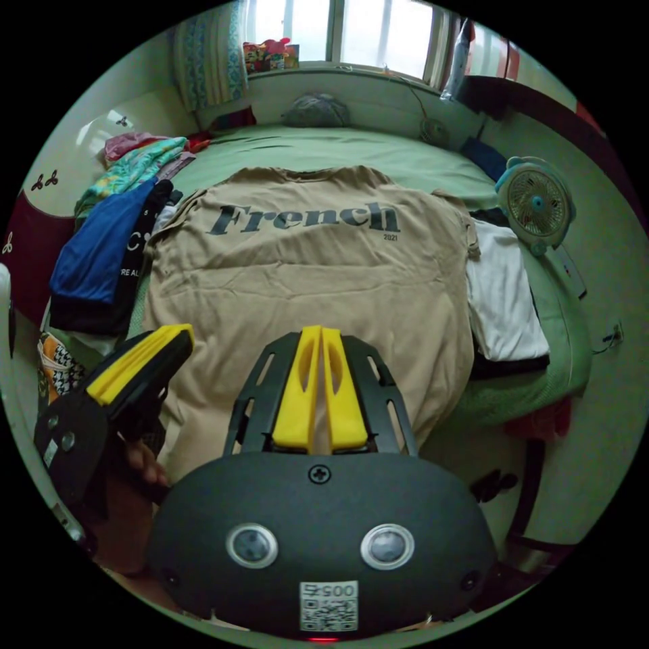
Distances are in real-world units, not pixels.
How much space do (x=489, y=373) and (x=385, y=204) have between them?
1.237 feet

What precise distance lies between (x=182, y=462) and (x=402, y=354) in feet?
1.18

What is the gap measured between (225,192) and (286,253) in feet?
0.99

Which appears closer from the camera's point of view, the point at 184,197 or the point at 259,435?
the point at 259,435

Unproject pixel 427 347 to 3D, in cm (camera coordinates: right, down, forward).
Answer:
(14.0, 2.5, 24.1)

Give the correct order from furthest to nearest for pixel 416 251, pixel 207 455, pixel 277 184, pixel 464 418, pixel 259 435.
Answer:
pixel 277 184
pixel 416 251
pixel 464 418
pixel 207 455
pixel 259 435

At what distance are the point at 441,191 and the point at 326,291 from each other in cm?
40.1

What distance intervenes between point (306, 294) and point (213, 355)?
164mm

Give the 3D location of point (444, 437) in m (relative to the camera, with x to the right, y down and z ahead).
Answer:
(0.191, 0.174, 0.241)

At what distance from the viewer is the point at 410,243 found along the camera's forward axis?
0.30m

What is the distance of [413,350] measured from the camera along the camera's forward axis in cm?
24.2

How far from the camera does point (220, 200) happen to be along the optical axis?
1.153ft

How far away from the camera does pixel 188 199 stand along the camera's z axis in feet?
1.08

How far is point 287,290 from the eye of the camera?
0.910 ft

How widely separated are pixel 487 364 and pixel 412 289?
165mm

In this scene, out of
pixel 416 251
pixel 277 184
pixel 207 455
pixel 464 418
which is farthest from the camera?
pixel 277 184

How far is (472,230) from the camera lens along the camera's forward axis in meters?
0.27

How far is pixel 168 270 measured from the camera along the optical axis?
11.21 inches

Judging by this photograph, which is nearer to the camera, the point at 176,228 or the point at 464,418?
the point at 464,418

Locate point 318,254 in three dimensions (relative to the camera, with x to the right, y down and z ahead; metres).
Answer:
(-0.015, -0.126, 0.302)

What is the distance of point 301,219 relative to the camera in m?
0.33

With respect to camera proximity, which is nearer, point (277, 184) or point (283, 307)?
point (283, 307)

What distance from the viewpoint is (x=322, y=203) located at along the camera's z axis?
357 millimetres
